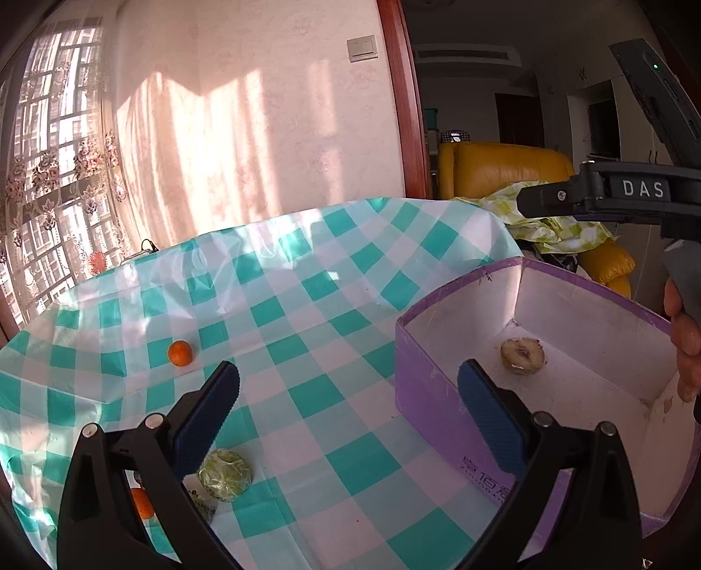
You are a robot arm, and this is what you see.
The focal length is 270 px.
which farther the point at 262,391 or the purple box at 432,395: The point at 262,391
the checked worktop at 307,316 camera depth: 47 cm
camera depth of the small orange at 180,353: 37 cm
the point at 514,200 camera range: 94 cm
real distance the checked worktop at 307,316 to the small orange at 180,353: 23 cm
the point at 514,200 ↔ the point at 337,106 distance: 79 cm
